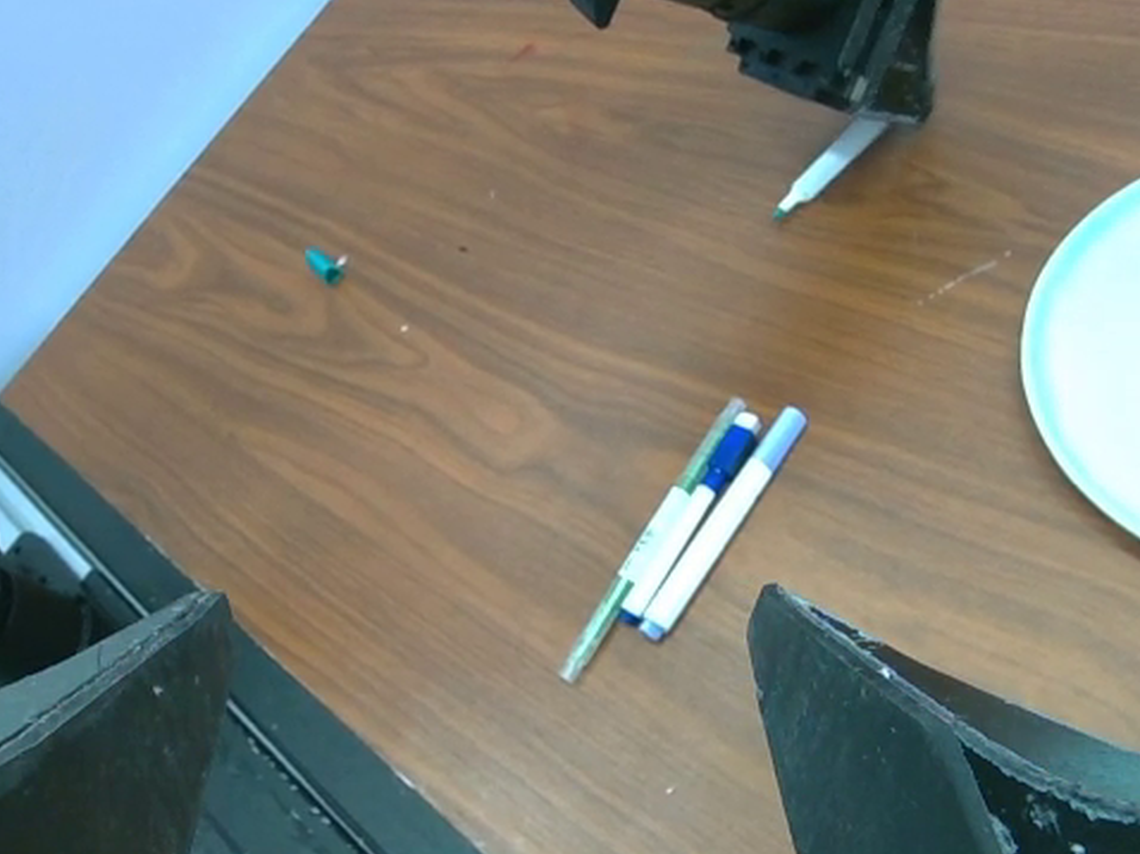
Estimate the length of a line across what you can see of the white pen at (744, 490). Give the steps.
Actual span: about 12.3 cm
Endpoints: (647, 636), (798, 410)
Apparent span = sqrt((798 - 647)^2 + (636 - 410)^2) = 272 px
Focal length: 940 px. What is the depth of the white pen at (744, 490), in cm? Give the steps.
Distance from the camera = focal length * actual span / apparent span = 940 * 12.3 / 272 = 42.5 cm
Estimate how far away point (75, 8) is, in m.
0.67
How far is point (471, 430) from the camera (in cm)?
50.7
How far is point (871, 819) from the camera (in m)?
0.10
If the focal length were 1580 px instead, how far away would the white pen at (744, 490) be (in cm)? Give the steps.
Distance from the camera = focal length * actual span / apparent span = 1580 * 12.3 / 272 = 71.4 cm
